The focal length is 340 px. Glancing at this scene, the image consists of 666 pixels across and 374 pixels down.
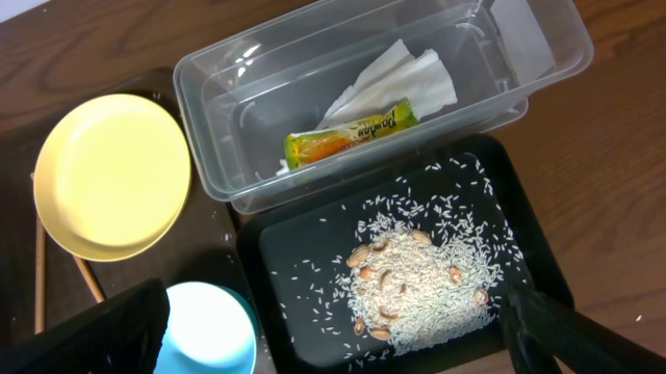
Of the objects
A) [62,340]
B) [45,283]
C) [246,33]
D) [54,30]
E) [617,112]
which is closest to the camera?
[62,340]

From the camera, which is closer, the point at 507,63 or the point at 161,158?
the point at 507,63

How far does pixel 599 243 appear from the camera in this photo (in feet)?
1.071

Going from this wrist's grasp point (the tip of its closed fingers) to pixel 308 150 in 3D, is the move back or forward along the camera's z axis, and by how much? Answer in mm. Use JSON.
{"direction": "forward", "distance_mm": 235}

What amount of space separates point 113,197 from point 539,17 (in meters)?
0.465

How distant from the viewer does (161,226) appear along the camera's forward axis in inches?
14.73

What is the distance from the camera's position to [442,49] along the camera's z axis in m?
0.365

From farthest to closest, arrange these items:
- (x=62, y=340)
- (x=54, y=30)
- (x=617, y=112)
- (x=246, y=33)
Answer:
(x=54, y=30), (x=617, y=112), (x=246, y=33), (x=62, y=340)

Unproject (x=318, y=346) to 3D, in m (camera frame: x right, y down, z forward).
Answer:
(-0.011, 0.162, 0.337)

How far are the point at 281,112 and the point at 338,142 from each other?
85 mm

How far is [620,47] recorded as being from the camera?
348 mm

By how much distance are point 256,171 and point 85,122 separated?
0.717 feet

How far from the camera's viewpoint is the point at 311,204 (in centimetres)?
35.7

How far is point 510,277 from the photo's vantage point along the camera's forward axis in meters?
0.329

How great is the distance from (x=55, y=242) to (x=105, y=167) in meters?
0.102

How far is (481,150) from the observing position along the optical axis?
34.4 centimetres

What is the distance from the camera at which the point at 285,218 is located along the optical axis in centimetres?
35.9

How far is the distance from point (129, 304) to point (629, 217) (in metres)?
0.421

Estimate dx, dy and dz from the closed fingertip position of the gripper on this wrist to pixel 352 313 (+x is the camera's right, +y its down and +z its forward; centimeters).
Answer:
(2.2, 9.3, 24.3)

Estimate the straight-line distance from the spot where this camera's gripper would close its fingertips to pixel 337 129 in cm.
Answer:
25.1

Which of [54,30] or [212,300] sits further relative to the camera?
[54,30]

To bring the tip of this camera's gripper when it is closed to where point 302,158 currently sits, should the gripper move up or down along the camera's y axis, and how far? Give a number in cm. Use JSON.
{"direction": "up", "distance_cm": 6.1}

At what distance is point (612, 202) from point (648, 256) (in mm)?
59

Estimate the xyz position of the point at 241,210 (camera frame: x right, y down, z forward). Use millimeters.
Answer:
(-95, 27, 364)

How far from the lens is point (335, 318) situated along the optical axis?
33.9 cm

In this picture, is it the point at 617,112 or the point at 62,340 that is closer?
the point at 62,340

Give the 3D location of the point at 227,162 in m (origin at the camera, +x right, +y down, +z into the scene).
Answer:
(-0.106, -0.024, 0.349)
